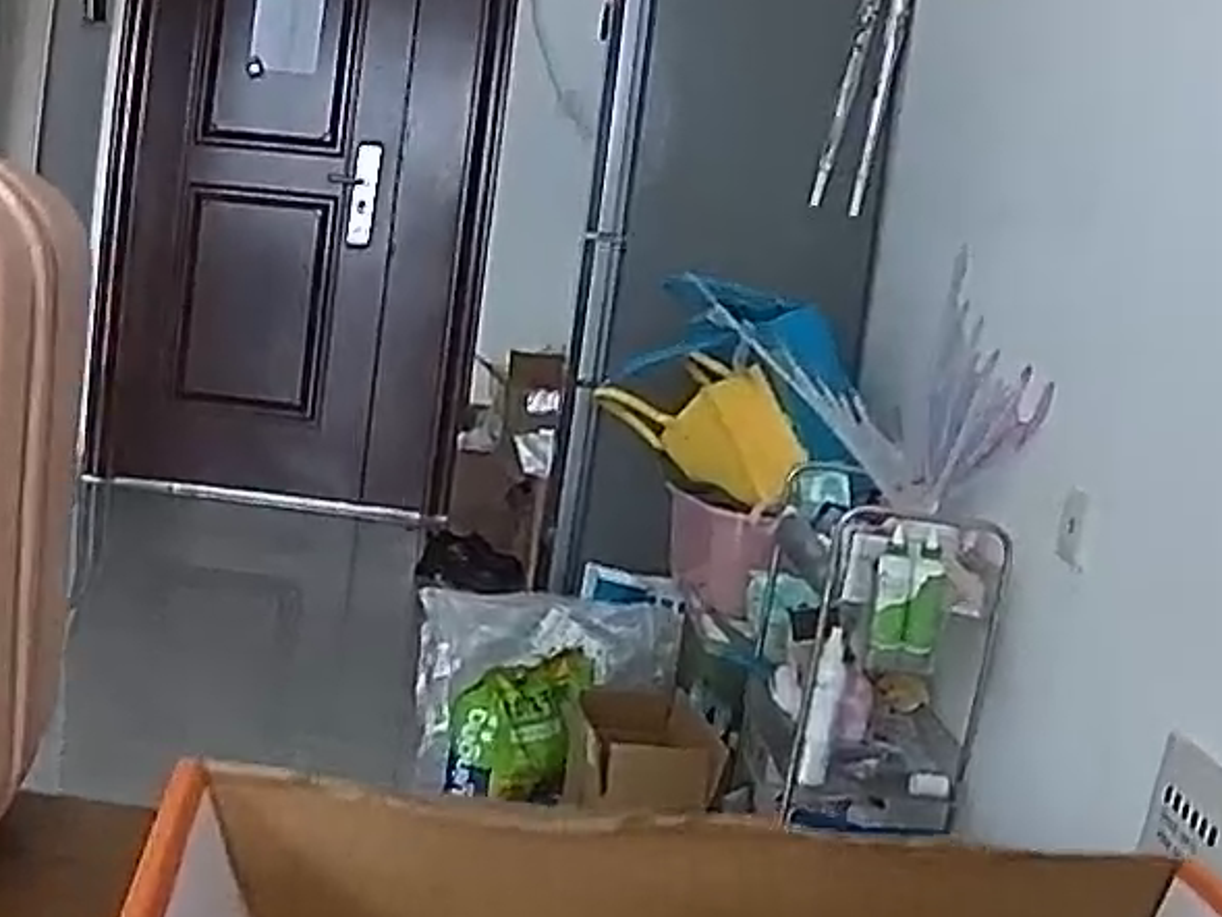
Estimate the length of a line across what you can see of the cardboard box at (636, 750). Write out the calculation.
Actual size ≈ 23.4 cm
Edges: (572, 745), (725, 757)
Apparent size = √((725 - 572)² + (757 - 745)²) = 153 px
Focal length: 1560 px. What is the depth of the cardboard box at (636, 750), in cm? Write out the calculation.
Distance = focal length · actual size / apparent size = 1560 · 23.4 / 153 = 238.6 cm
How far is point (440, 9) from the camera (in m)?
4.358
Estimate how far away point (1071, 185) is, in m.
1.865
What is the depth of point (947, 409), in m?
2.329
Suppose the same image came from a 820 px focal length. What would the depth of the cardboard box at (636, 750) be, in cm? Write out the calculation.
Distance = focal length · actual size / apparent size = 820 · 23.4 / 153 = 125.4 cm
